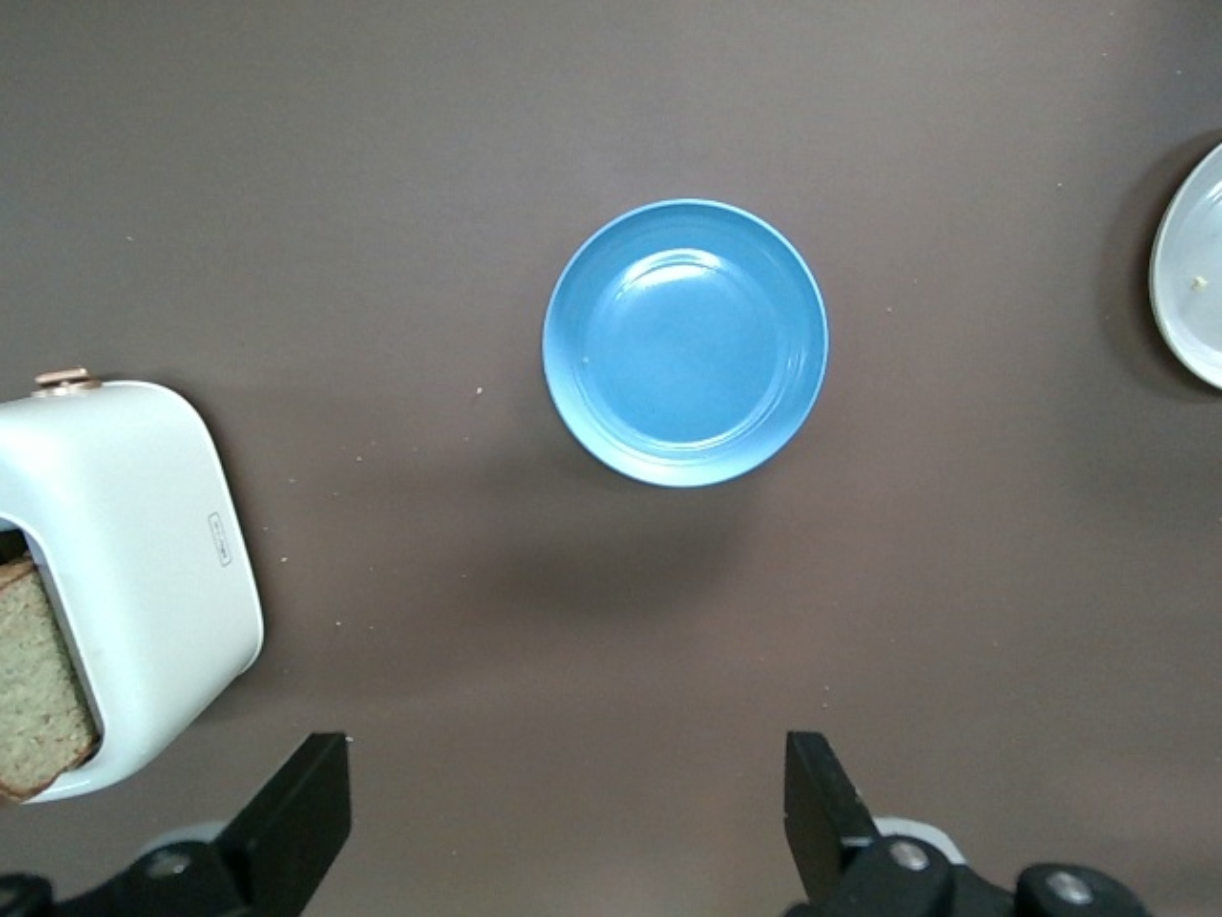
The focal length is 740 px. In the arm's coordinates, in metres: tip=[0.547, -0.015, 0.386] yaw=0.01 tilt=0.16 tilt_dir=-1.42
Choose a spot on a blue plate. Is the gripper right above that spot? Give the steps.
Blue plate: pixel (686, 342)
Spot straight below the gripper: (589, 422)
Offset right in the picture ≈ 0.072 m
Offset up in the picture ≈ 0.053 m
Picture right, in the arm's axes = (cos(yaw), sin(yaw)) = (cos(0.01), sin(0.01)) = (1.000, 0.010)
Picture up, in the arm's axes = (-sin(yaw), cos(yaw)) = (-0.010, 1.000)
Move = offset right · picture right + offset up · picture up = 0.072 · (1.000, 0.010) + 0.053 · (-0.010, 1.000) = (0.071, 0.054) m
New position = tip + move = (0.547, -0.015) + (0.071, 0.054) = (0.618, 0.039) m
Distance to move = √(0.071² + 0.054²) = 0.089 m
Lined up (within 0.02 m)? 0.089 ≥ 0.02, so no
